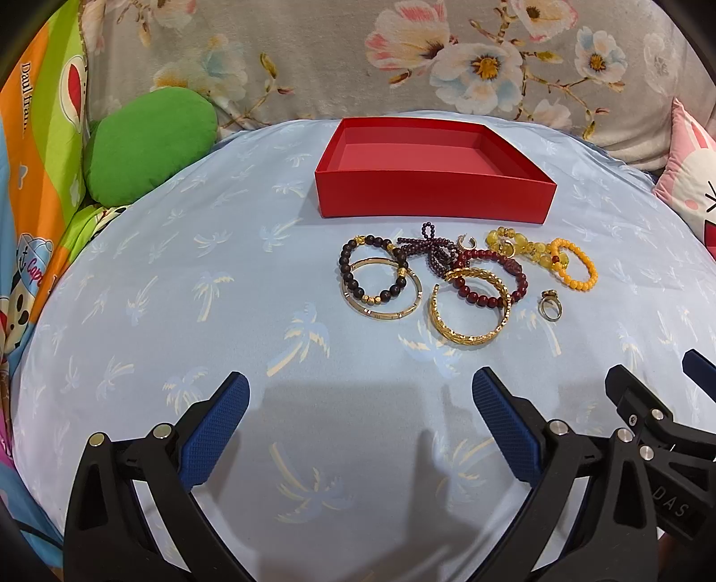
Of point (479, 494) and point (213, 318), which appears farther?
point (213, 318)

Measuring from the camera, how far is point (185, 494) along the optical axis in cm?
4.1

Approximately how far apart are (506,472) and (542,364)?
76 mm

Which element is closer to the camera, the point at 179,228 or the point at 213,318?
the point at 213,318

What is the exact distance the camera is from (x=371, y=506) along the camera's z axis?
0.106 metres

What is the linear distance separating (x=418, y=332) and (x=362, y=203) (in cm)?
13.4

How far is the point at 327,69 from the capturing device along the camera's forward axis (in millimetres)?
447

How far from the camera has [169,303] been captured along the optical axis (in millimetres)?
203

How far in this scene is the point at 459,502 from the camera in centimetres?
10.2

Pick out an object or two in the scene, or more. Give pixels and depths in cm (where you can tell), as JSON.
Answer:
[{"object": "green cushion", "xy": [148, 143], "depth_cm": 37.1}, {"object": "dark bead bracelet", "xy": [374, 273]}, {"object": "floral fabric backrest", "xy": [358, 58], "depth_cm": 42.5}, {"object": "gold ring", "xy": [549, 307]}, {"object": "empty red box", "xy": [436, 197], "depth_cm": 23.5}, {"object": "gold chain bangle", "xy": [468, 339]}]

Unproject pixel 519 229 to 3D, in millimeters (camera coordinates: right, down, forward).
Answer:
(162, -61, 238)

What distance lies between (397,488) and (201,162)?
0.577 m

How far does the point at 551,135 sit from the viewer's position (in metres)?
0.414

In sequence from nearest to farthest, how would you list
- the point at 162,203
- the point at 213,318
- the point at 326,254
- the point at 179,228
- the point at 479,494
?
the point at 479,494 → the point at 213,318 → the point at 326,254 → the point at 179,228 → the point at 162,203

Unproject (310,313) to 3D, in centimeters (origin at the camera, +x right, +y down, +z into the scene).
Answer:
(-3.3, 1.6, 19.0)

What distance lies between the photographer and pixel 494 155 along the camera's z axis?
13.57 inches

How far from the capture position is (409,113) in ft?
1.596

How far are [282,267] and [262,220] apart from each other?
0.081 meters
